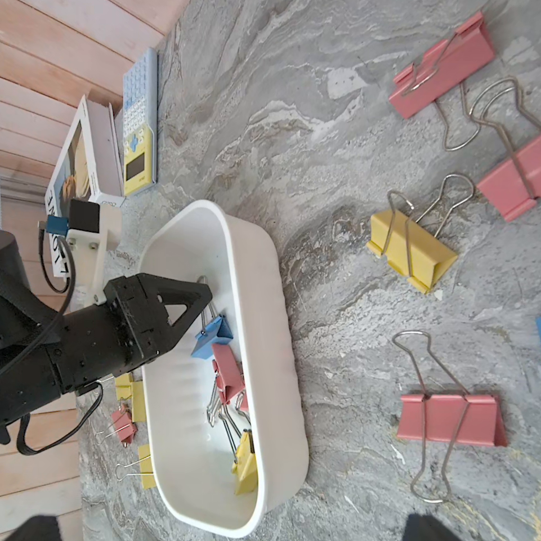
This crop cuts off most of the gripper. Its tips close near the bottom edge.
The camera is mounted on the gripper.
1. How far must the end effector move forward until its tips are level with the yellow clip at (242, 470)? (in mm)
179 millimetres
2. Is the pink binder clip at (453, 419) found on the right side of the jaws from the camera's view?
Yes
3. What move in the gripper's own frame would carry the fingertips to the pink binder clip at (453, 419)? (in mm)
Right by 120 millimetres, then down by 52 millimetres, then forward by 103 millimetres
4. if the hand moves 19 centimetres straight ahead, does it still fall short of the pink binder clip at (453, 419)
No
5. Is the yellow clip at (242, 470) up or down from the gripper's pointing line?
Down
